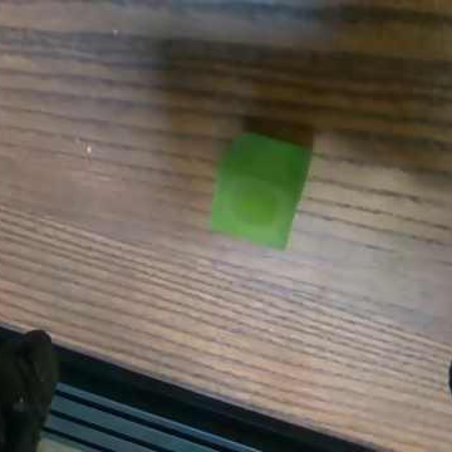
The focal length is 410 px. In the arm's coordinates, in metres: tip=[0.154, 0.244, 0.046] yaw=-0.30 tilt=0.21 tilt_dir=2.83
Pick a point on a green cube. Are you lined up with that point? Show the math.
Green cube: pixel (259, 190)
Going straight down, the gripper lands at: (291, 230)
Error right in the image: about -0.007 m
Error up in the image: about 0.027 m
Image right, in the arm's axes = (cos(yaw), sin(yaw)) = (cos(-0.30), sin(-0.30)) = (0.955, -0.296)
Image up, in the arm's axes = (-sin(yaw), cos(yaw)) = (0.296, 0.955)
Move = error right * image right + error up * image up = -0.007 * (0.955, -0.296) + 0.027 * (0.296, 0.955) = (0.001, 0.028) m
Goal = tip + move = (0.154, 0.244) + (0.001, 0.028) = (0.155, 0.272) m
Distance to move = sqrt(0.001^2 + 0.028^2) = 0.028 m
Lined up (within 0.02 m)? 0.028 >= 0.02, so no
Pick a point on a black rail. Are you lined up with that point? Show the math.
Black rail: pixel (102, 414)
Going straight down, the gripper lands at: (291, 230)
Error right in the image: about -0.098 m
Error up in the image: about -0.127 m
Image right, in the arm's axes = (cos(yaw), sin(yaw)) = (cos(-0.30), sin(-0.30)) = (0.955, -0.296)
Image up, in the arm's axes = (-sin(yaw), cos(yaw)) = (0.296, 0.955)
Move = error right * image right + error up * image up = -0.098 * (0.955, -0.296) + (-0.127) * (0.296, 0.955) = (-0.131, -0.092) m
Goal = tip + move = (0.154, 0.244) + (-0.131, -0.092) = (0.023, 0.152) m
Distance to move = sqrt((-0.131)^2 + (-0.092)^2) = 0.160 m
Lined up (within 0.02 m)? 0.160 >= 0.02, so no
